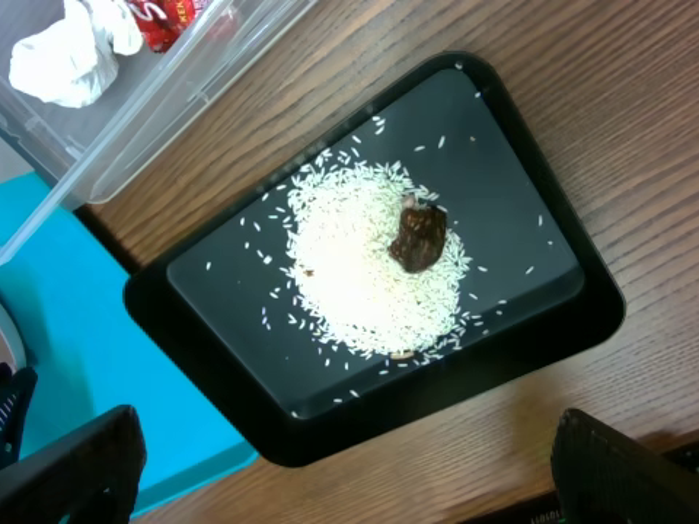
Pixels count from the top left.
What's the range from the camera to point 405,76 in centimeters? The depth of point 405,76 is 26.5 cm.
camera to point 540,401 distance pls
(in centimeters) The estimated depth of point 540,401 from the camera is 34.7 cm.
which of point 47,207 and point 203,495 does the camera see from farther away Of the two, point 47,207 and point 203,495, the farther is point 203,495.
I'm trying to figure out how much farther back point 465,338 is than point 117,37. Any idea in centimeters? Taking point 117,37 as the reference, point 465,338 is farther away by 8.3 cm.
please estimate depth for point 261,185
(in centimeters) Relative to the camera, point 261,185 sits at a depth of 30.7 cm.
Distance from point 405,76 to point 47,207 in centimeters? A straight line from point 47,207 to point 405,76 would be 19.6 cm long.
